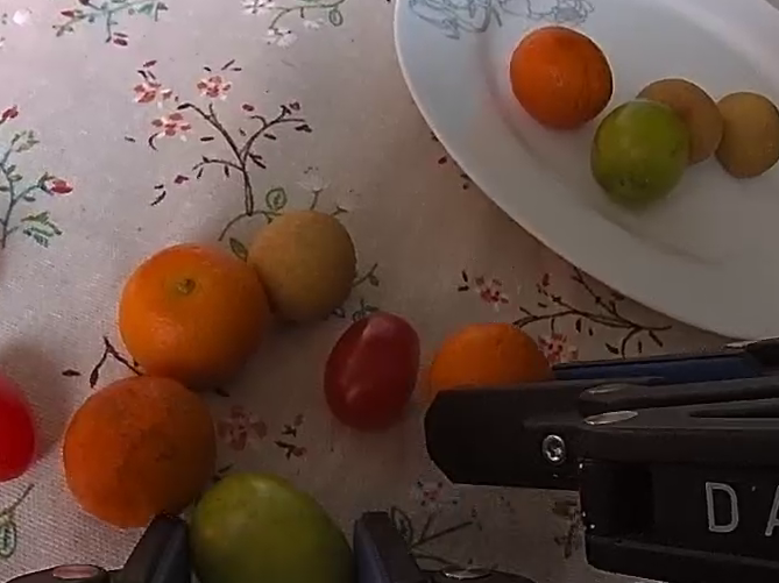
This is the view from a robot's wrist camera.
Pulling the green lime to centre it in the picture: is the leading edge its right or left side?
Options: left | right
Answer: right
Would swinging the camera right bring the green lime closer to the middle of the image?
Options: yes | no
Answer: no
